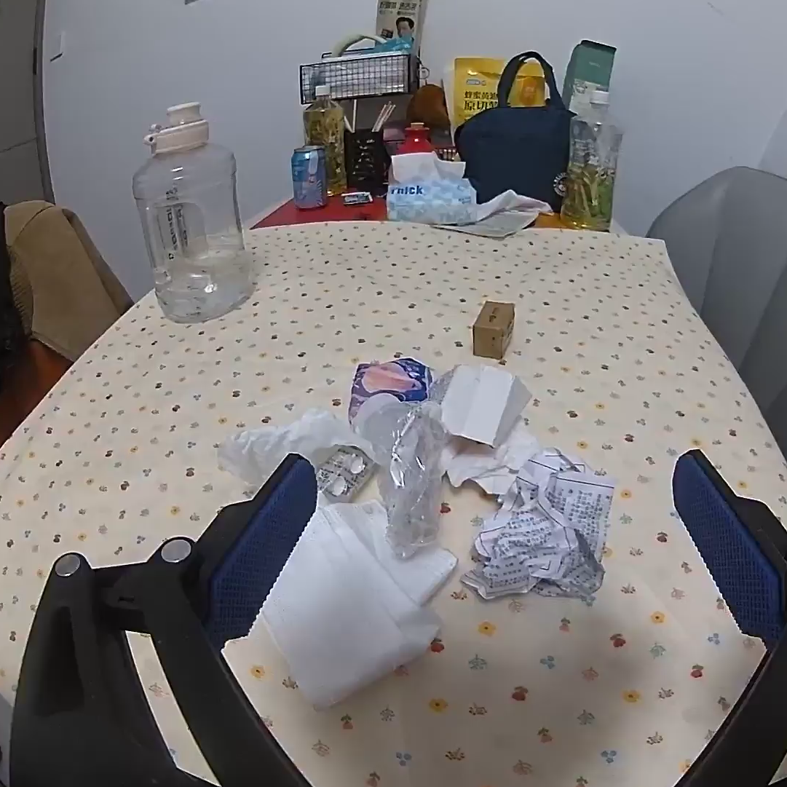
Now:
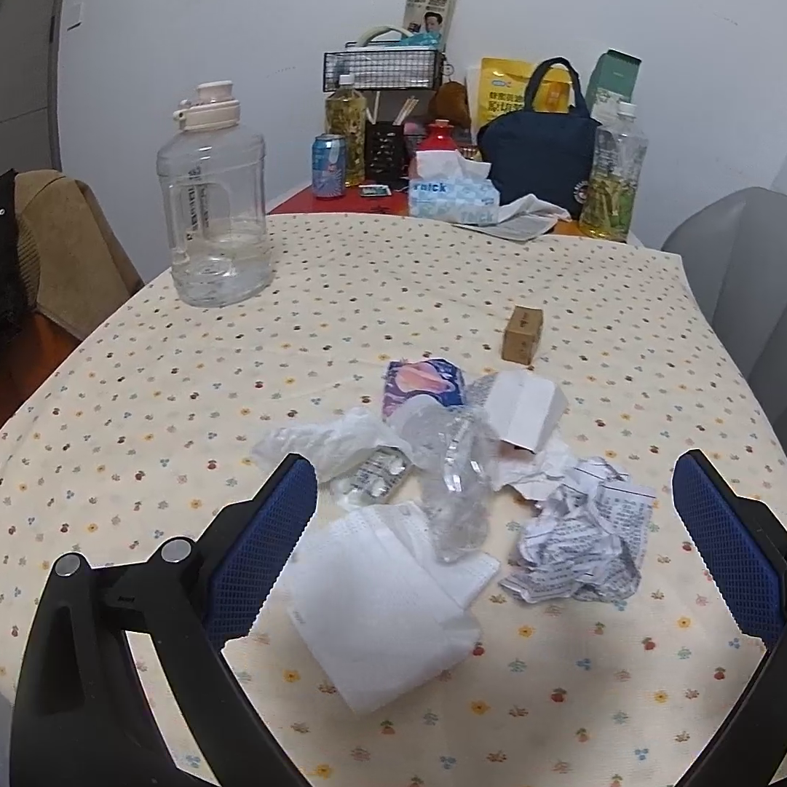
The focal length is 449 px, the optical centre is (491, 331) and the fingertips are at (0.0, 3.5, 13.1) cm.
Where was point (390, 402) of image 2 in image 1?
[355, 403]
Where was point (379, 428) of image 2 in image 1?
[337, 428]
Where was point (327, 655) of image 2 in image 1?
[290, 651]
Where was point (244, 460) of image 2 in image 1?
[219, 466]
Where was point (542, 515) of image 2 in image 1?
[501, 509]
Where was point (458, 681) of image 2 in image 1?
[415, 677]
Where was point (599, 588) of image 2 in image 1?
[560, 583]
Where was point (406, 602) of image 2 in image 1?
[363, 599]
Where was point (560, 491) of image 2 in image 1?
[516, 483]
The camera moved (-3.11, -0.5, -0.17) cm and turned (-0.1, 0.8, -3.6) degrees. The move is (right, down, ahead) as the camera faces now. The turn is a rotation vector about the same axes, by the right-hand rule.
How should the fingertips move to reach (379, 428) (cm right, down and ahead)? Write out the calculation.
In image 1: (337, 428)
Lens distortion: too large to triangulate
Depth ≈ 22.9 cm
Right of the camera ≈ -5.9 cm
Down from the camera ≈ 5.2 cm
Offset = (right, down, depth) - fingertips = (-5.9, 5.2, 22.9) - (0.0, 3.5, 13.1) = (-5.9, 1.7, 9.8) cm
Between the fingers? no
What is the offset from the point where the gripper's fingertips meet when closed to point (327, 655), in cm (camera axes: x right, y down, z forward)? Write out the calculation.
In image 1: (290, 651)
Lens distortion: too large to triangulate
Depth ≈ 15.3 cm
Right of the camera ≈ -7.4 cm
Down from the camera ≈ 14.7 cm
Offset = (right, down, depth) - fingertips = (-7.4, 14.7, 15.3) - (0.0, 3.5, 13.1) = (-7.4, 11.2, 2.2) cm
Between the fingers? no
